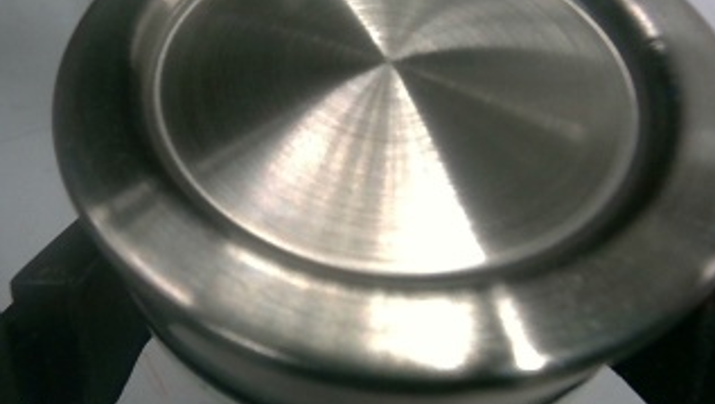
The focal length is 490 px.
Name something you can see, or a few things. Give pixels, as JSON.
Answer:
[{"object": "round brushed-steel lid", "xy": [402, 168]}]

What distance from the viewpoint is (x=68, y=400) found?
0.219ft

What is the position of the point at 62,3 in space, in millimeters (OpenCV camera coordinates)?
(-168, -113, 259)

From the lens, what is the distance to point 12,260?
0.575 ft

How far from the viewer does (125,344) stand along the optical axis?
7.7 cm

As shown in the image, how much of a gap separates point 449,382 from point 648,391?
50mm

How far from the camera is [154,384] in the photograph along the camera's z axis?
0.517 ft

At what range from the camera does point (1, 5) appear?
25.3 cm

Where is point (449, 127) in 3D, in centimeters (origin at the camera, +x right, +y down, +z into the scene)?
(1.3, -1.1, 7.2)

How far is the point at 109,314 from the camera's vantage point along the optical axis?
71 millimetres

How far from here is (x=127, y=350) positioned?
0.078 m

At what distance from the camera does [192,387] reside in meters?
0.159
